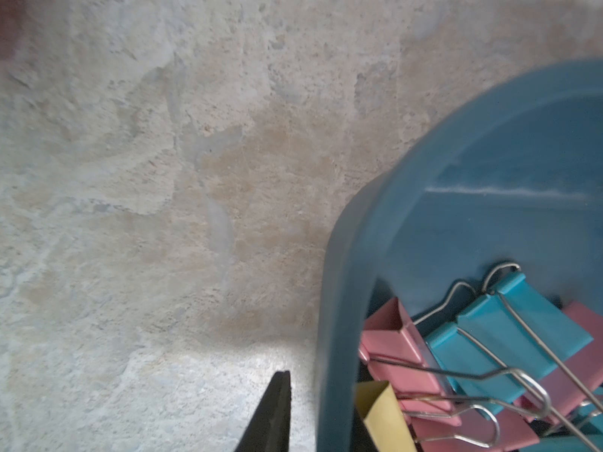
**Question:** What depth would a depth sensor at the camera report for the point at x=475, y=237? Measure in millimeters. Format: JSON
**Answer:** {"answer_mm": 106}

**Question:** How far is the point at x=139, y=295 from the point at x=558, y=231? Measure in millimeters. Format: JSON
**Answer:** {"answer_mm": 180}

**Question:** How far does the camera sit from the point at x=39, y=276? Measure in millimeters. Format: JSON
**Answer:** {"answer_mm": 99}

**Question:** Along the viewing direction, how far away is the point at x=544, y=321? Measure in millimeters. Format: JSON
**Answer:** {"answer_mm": 98}

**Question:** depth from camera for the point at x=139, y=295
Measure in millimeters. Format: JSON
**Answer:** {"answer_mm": 103}

